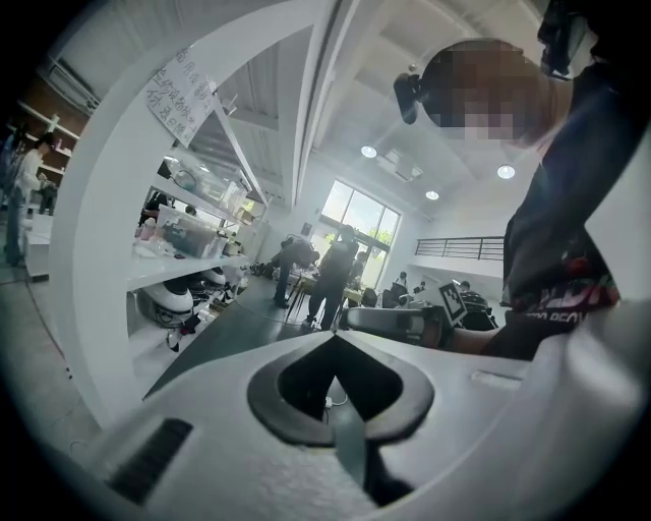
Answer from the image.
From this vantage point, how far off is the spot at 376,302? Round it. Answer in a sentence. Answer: The depth of the spot at 376,302 is 3.69 m.
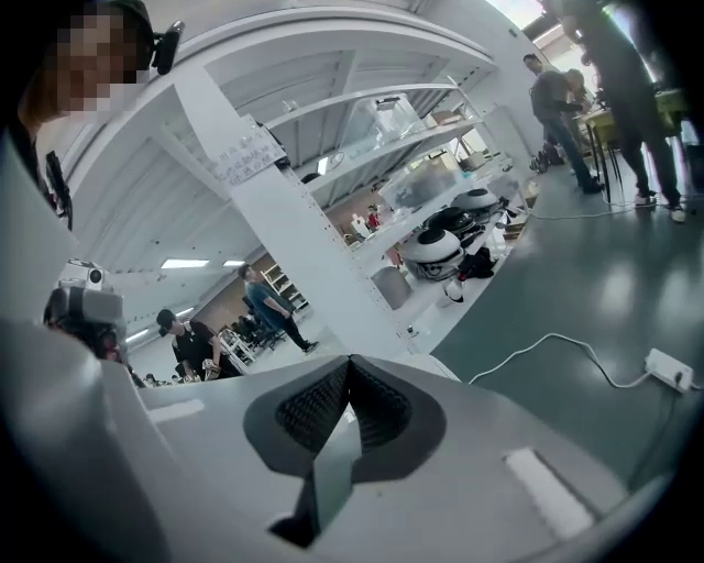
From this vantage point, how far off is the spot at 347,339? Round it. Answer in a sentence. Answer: The depth of the spot at 347,339 is 0.69 m.
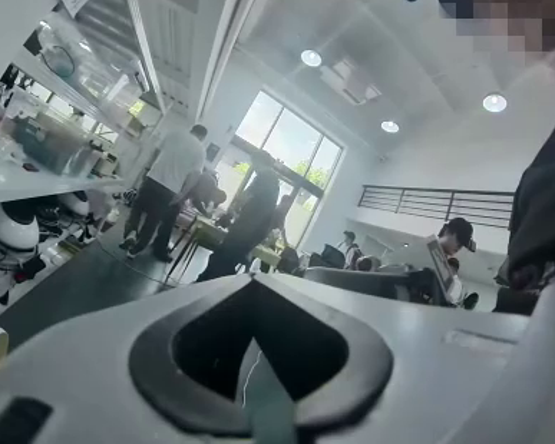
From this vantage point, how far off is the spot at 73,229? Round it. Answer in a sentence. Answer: The depth of the spot at 73,229 is 1.15 m.
